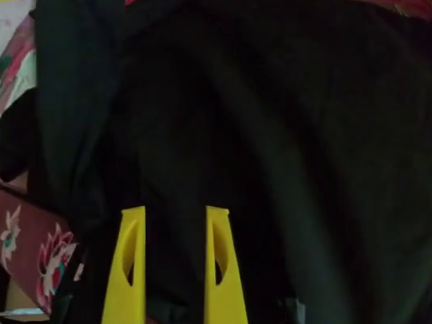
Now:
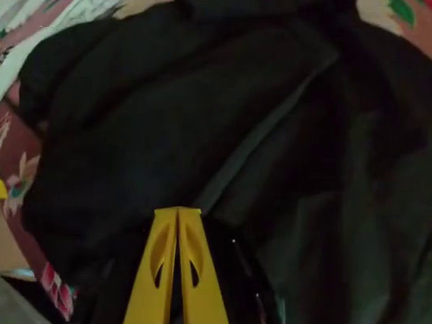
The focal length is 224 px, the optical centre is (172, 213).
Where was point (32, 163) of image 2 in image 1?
[15, 215]
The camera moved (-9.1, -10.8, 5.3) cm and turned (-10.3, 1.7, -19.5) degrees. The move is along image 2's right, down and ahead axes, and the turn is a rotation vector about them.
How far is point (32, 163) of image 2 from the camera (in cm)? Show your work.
Same point in image 1: (15, 215)
Lens distortion: too large to triangulate
Estimated depth ≈ 40.1 cm
